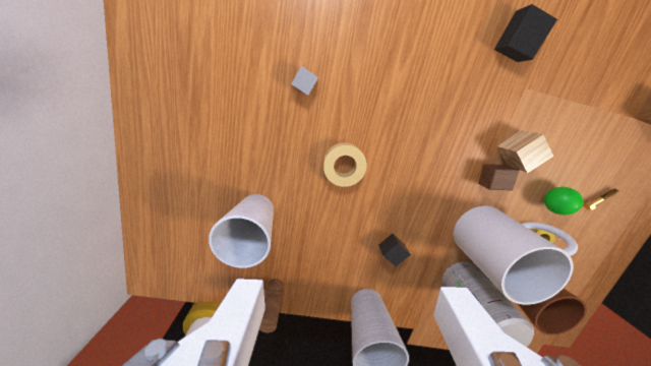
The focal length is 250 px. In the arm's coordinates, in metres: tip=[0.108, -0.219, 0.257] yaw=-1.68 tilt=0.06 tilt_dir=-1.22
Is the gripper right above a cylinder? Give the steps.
Cylinder: pixel (272, 305)
Going straight down, the gripper lands at: (325, 149)
Gap right in the image ≈ -0.077 m
Gap up in the image ≈ -0.227 m
Image right, in the arm's axes = (cos(yaw), sin(yaw)) = (cos(-1.68), sin(-1.68)) = (-0.109, -0.994)
Image up, in the arm's axes = (-sin(yaw), cos(yaw)) = (0.994, -0.109)
Move = gap right * image right + gap up * image up = -0.077 * (-0.109, -0.994) + (-0.227) * (0.994, -0.109) = (-0.217, 0.101) m
Goal = tip + move = (0.108, -0.219) + (-0.217, 0.101) = (-0.109, -0.118) m
Length of the move = sqrt((-0.217)^2 + 0.101^2) = 0.239 m
Lined up (within 0.02 m)? 0.239 >= 0.02, so no
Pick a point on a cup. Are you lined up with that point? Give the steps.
Cup: pixel (244, 234)
Going straight down, the gripper lands at: (325, 149)
Gap right in the image ≈ -0.114 m
Gap up in the image ≈ -0.118 m
Image right, in the arm's axes = (cos(yaw), sin(yaw)) = (cos(-1.68), sin(-1.68)) = (-0.109, -0.994)
Image up, in the arm's axes = (-sin(yaw), cos(yaw)) = (0.994, -0.109)
Move = gap right * image right + gap up * image up = -0.114 * (-0.109, -0.994) + (-0.118) * (0.994, -0.109) = (-0.105, 0.126) m
Goal = tip + move = (0.108, -0.219) + (-0.105, 0.126) = (0.003, -0.093) m
Length of the move = sqrt((-0.105)^2 + 0.126^2) = 0.164 m
Lined up (within 0.02 m)? 0.164 >= 0.02, so no
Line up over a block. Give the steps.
Block: pixel (498, 177)
Going straight down, the gripper lands at: (325, 149)
Gap right in the image ≈ 0.244 m
Gap up in the image ≈ -0.030 m
Image right, in the arm's axes = (cos(yaw), sin(yaw)) = (cos(-1.68), sin(-1.68)) = (-0.109, -0.994)
Image up, in the arm's axes = (-sin(yaw), cos(yaw)) = (0.994, -0.109)
Move = gap right * image right + gap up * image up = 0.244 * (-0.109, -0.994) + (-0.030) * (0.994, -0.109) = (-0.056, -0.239) m
Goal = tip + move = (0.108, -0.219) + (-0.056, -0.239) = (0.052, -0.458) m
Length of the move = sqrt((-0.056)^2 + (-0.239)^2) = 0.245 m
Lined up to begin with (within 0.02 m)? 0.245 >= 0.02, so no
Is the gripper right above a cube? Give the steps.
Cube: pixel (304, 80)
Going straight down, the gripper lands at: (325, 149)
Gap right in the image ≈ -0.028 m
Gap up in the image ≈ 0.088 m
Image right, in the arm's axes = (cos(yaw), sin(yaw)) = (cos(-1.68), sin(-1.68)) = (-0.109, -0.994)
Image up, in the arm's axes = (-sin(yaw), cos(yaw)) = (0.994, -0.109)
Move = gap right * image right + gap up * image up = -0.028 * (-0.109, -0.994) + 0.088 * (0.994, -0.109) = (0.091, 0.018) m
Goal = tip + move = (0.108, -0.219) + (0.091, 0.018) = (0.199, -0.201) m
Length of the move = sqrt(0.091^2 + 0.018^2) = 0.093 m
Lined up (within 0.02 m)? 0.093 >= 0.02, so no
